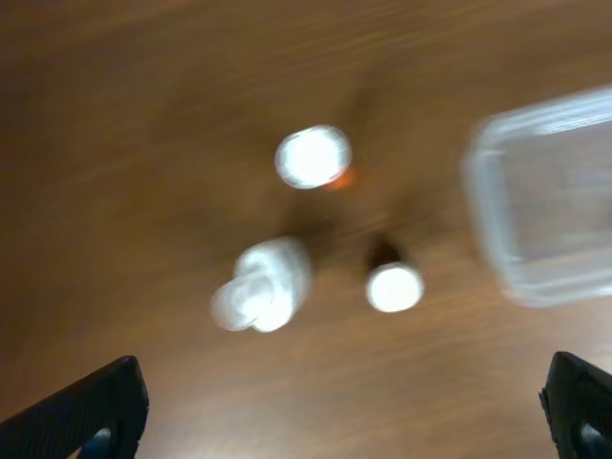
<question>Pulling the container @ (610, 171) to centre it in the picture: is the trailing edge its right or left side?
(A) right
(B) left</question>
<answer>A</answer>
<question>Viewed in portrait after an anticlockwise quarter-turn, does the container @ (610, 171) lie toward the top or bottom?
(A) bottom
(B) top</question>
<answer>B</answer>
